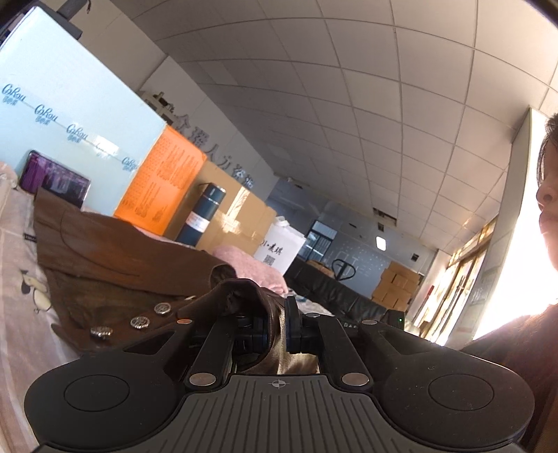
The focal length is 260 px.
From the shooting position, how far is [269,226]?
3.465ft

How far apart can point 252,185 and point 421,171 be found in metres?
4.00

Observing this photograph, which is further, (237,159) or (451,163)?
(237,159)

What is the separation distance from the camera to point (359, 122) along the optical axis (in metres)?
2.74

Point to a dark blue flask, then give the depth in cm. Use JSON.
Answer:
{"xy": [200, 217], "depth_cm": 73.5}

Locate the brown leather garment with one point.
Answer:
(115, 251)

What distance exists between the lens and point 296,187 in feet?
19.97

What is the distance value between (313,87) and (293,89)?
335mm

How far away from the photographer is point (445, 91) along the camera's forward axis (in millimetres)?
1531

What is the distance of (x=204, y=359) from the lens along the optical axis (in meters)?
0.07

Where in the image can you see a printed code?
[269, 261]

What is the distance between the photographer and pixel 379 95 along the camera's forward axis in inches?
83.07

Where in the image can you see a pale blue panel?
(59, 104)

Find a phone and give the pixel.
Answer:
(52, 181)

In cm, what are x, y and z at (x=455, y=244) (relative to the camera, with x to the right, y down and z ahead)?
(321.1, 8.3, 402.7)

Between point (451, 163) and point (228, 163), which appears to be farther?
point (228, 163)

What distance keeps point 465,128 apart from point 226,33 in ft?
8.79

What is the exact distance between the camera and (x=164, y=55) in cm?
313.5

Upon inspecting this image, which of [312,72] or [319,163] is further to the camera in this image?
[319,163]

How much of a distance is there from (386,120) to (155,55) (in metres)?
3.59

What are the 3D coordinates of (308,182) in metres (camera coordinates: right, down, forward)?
(0.629, -1.307, 5.788)

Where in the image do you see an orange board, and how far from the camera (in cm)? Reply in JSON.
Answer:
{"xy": [162, 181], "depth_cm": 66.6}

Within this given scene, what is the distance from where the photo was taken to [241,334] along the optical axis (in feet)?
0.31
